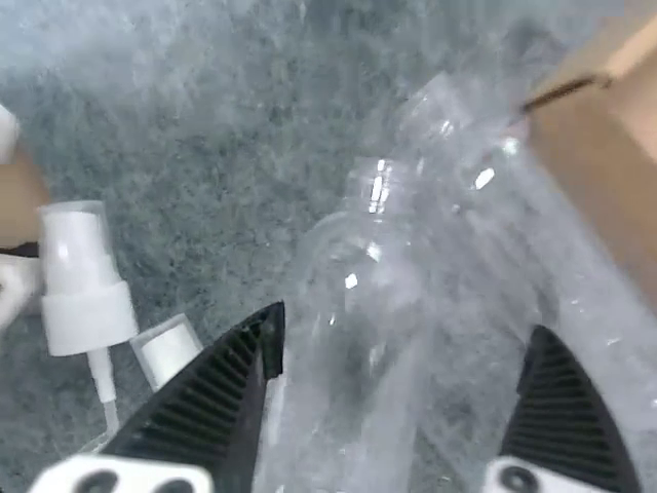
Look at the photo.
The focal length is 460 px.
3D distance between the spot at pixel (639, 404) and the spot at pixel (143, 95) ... 20.5 centimetres.
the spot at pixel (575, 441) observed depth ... 8.2 centimetres.
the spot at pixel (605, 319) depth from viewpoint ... 16.5 centimetres.
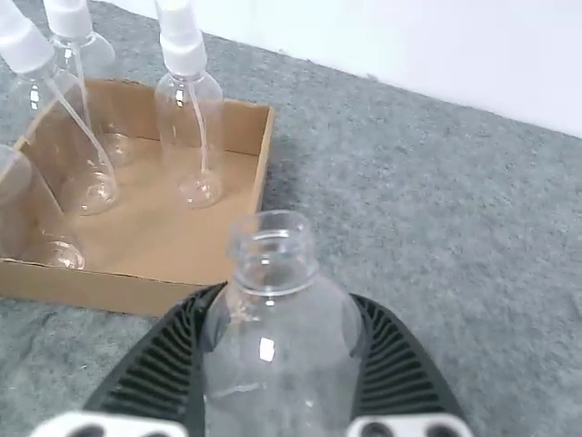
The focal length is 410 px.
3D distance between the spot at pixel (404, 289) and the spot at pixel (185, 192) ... 16.1 centimetres.
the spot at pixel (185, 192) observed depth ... 28.4 centimetres.
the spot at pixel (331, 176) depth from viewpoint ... 32.2 centimetres.
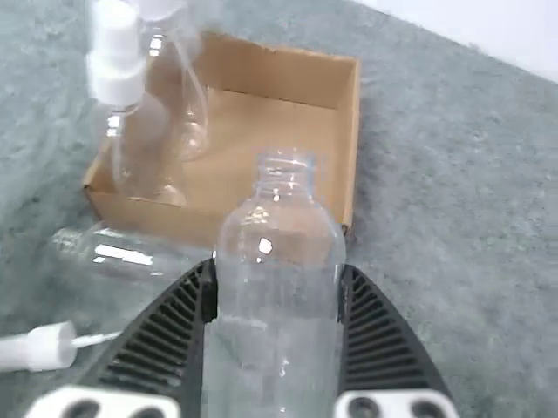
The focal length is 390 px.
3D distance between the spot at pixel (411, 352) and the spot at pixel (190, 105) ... 29.8 centimetres.
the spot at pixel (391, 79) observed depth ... 41.0 centimetres.
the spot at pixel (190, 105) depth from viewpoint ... 34.2 centimetres.
